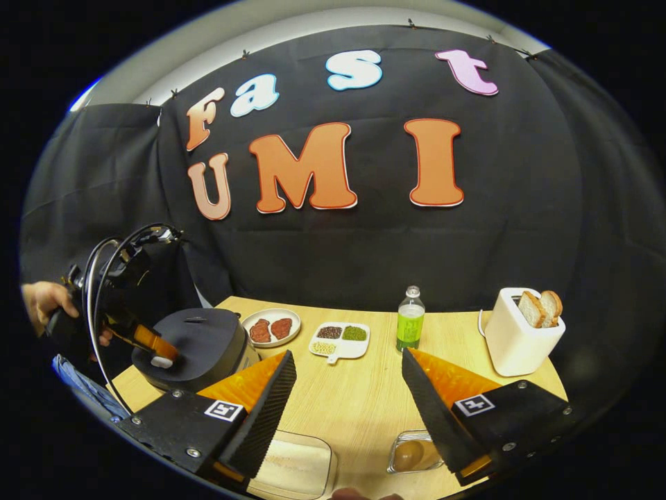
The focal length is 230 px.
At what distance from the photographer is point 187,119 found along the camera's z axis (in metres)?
0.689

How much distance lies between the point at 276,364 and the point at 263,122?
0.821m

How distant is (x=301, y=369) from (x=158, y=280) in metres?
1.158

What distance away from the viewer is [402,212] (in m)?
0.636

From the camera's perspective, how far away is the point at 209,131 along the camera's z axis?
701mm

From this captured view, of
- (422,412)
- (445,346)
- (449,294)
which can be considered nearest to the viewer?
(422,412)

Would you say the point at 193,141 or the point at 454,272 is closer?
the point at 454,272

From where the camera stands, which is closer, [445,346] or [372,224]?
[445,346]

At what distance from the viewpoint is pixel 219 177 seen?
0.756 m

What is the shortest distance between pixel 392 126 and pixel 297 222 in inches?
18.37

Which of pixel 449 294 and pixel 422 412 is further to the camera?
pixel 449 294

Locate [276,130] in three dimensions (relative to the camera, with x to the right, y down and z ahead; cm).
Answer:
(-19.8, -46.2, 64.9)

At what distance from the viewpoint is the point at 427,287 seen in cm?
68.2

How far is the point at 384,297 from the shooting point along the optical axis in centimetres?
74.0

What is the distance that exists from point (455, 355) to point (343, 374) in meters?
0.281

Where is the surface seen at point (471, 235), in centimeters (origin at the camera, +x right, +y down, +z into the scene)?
(42.1, -5.4, 58.7)

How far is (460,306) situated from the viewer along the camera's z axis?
66.6 cm

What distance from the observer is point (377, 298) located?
2.457 feet

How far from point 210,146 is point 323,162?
510mm

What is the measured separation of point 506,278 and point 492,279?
0.054m

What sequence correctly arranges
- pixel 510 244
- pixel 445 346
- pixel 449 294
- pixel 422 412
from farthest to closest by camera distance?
pixel 449 294
pixel 510 244
pixel 445 346
pixel 422 412

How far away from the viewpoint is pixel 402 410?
0.308 m

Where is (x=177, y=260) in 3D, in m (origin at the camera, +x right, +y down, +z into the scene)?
(-0.880, 0.058, 1.044)
